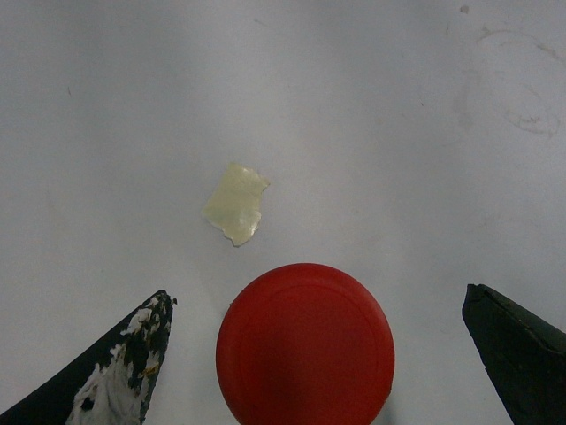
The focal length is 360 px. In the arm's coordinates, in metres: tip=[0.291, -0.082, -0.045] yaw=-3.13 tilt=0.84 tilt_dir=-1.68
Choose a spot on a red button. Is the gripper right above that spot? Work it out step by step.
Red button: at (305, 346)
Where the gripper would land: (321, 304)
Gap right in the picture ≈ -0.008 m
Gap up in the picture ≈ -0.010 m
Picture right, in the arm's axes = (cos(yaw), sin(yaw)) = (cos(-3.13), sin(-3.13)) = (-1.000, -0.012)
Picture up, in the arm's axes = (-sin(yaw), cos(yaw)) = (0.012, -1.000)
Move = gap right × picture right + gap up × picture up = -0.008 × (-1.000, -0.012) + (-0.010) × (0.012, -1.000) = (0.008, 0.010) m
Target = tip + move = (0.291, -0.082) + (0.008, 0.010) = (0.299, -0.072) m
Distance to move = √(0.008² + 0.010²) = 0.013 m
Lined up (within 0.02 m)? 0.013 < 0.02, so yes
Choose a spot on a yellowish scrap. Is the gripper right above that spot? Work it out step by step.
Yellowish scrap: at (236, 204)
Where the gripper would land: (321, 304)
Gap right in the picture ≈ -0.025 m
Gap up in the picture ≈ 0.045 m
Picture right, in the arm's axes = (cos(yaw), sin(yaw)) = (cos(-3.13), sin(-3.13)) = (-1.000, -0.012)
Picture up, in the arm's axes = (-sin(yaw), cos(yaw)) = (0.012, -1.000)
Move = gap right × picture right + gap up × picture up = -0.025 × (-1.000, -0.012) + 0.045 × (0.012, -1.000) = (0.026, -0.045) m
Target = tip + move = (0.291, -0.082) + (0.026, -0.045) = (0.317, -0.127) m
Distance to move = √(0.026² + (-0.045)²) = 0.052 m
Lined up (within 0.02 m)? 0.052 ≥ 0.02, so no
